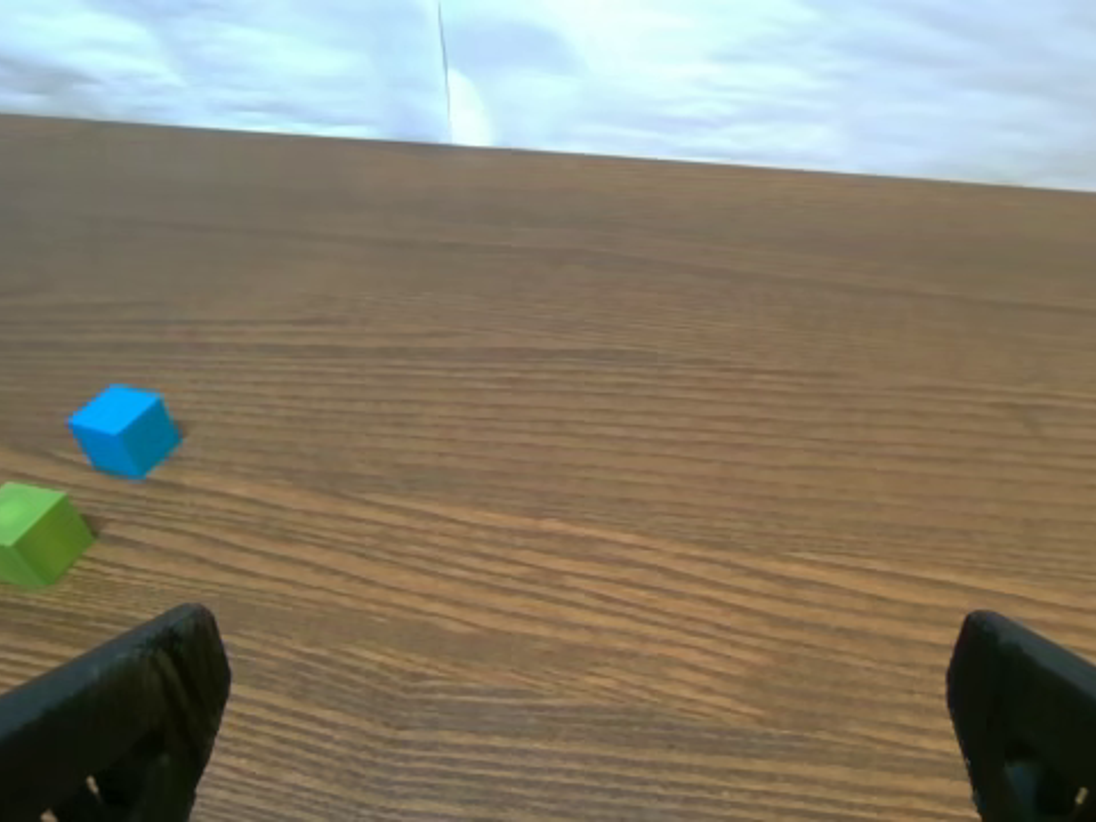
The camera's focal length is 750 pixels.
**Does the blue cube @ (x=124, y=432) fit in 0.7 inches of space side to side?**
no

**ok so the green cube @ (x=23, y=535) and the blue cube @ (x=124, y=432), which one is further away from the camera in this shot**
The blue cube is farther.

